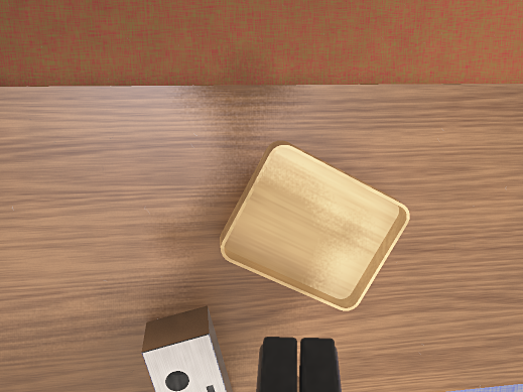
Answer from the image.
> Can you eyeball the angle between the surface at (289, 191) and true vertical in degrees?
90
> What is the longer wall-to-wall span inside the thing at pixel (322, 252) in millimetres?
94
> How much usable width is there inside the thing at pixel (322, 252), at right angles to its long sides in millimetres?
74
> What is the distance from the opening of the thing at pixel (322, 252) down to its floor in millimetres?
13
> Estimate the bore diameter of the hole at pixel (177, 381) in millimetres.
14
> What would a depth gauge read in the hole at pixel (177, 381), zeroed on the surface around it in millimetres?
16
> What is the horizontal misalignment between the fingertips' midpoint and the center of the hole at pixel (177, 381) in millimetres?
118
